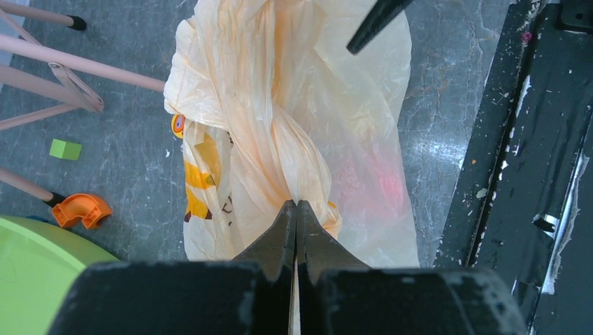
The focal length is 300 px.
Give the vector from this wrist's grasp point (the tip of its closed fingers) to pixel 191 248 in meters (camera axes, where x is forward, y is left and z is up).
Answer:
(0.019, 0.059, -0.026)

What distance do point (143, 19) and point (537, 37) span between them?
497 millimetres

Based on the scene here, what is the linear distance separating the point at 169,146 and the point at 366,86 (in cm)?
29.1

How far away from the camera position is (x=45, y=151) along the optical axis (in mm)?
459

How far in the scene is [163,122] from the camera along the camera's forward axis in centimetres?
41.1

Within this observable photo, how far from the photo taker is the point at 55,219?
1.442 ft

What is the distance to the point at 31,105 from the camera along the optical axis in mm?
476

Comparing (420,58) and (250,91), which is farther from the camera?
(420,58)

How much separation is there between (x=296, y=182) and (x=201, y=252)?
7.2 centimetres

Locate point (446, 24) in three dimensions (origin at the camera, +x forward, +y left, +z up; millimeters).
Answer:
(331, -159, 160)

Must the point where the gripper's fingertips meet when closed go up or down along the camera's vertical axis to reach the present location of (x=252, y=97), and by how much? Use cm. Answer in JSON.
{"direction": "up", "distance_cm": 4.9}

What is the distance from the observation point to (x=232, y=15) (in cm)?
12.2

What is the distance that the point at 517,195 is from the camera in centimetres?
29.8

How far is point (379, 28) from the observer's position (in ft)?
0.32

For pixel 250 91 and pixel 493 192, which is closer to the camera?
pixel 250 91

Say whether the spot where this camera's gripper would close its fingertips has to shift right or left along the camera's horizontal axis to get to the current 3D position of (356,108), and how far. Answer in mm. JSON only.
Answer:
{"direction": "right", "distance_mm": 42}

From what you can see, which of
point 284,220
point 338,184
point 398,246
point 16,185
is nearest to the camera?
point 284,220

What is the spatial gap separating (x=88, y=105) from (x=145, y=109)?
6.6cm

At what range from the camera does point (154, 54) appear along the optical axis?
42.5cm

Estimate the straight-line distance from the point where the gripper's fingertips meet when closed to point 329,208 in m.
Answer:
0.02

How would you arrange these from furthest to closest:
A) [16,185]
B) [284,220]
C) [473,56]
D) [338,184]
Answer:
[16,185], [473,56], [338,184], [284,220]

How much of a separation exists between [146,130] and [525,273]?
47.3 cm

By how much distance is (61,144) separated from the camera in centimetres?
42.0

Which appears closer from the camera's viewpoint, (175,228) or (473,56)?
(473,56)

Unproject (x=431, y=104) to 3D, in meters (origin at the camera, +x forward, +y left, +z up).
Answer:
(0.326, -0.141, 0.070)

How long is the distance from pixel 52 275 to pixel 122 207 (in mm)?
140

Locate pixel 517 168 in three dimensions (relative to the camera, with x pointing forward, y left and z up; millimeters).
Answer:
(300, -216, 0)
